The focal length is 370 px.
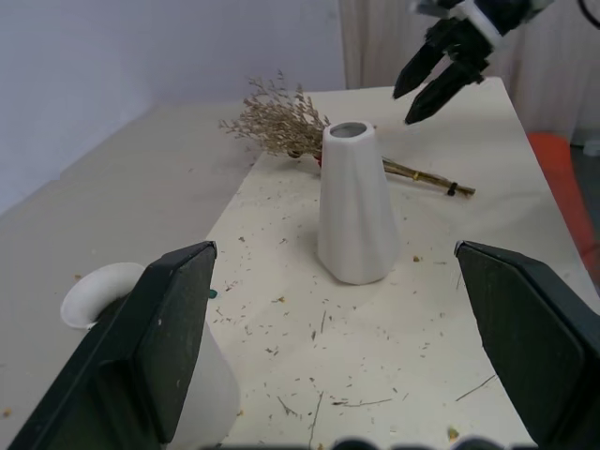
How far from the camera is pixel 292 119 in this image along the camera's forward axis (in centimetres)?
50.6

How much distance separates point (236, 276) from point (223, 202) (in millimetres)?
153

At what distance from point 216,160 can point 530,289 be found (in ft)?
1.93

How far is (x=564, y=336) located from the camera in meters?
0.06

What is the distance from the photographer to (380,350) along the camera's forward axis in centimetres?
29.9

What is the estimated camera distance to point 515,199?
0.41 m

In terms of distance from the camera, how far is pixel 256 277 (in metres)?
0.39

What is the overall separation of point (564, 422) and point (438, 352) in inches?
9.45

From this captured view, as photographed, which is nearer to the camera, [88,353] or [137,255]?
[88,353]

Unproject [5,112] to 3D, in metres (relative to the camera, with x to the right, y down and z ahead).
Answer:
(-0.484, -0.190, 0.592)

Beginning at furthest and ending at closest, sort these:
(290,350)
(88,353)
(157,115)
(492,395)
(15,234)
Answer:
(157,115) > (15,234) > (290,350) > (492,395) > (88,353)

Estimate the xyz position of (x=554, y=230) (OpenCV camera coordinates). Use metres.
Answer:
(0.252, 0.002, 0.362)

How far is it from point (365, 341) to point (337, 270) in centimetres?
7.1

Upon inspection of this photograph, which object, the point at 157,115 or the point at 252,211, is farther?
the point at 157,115

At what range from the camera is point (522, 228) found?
1.222 ft

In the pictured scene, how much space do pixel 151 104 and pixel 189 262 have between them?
0.95 meters

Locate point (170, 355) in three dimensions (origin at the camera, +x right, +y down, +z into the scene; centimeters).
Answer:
(-2.5, 2.5, 7.1)

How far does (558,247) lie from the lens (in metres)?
0.34

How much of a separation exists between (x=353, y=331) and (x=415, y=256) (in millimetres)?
105

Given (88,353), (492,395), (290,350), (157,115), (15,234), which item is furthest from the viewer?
(157,115)

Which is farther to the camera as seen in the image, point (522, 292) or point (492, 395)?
point (492, 395)

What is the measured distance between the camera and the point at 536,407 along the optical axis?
7.0cm

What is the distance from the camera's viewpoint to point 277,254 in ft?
1.35
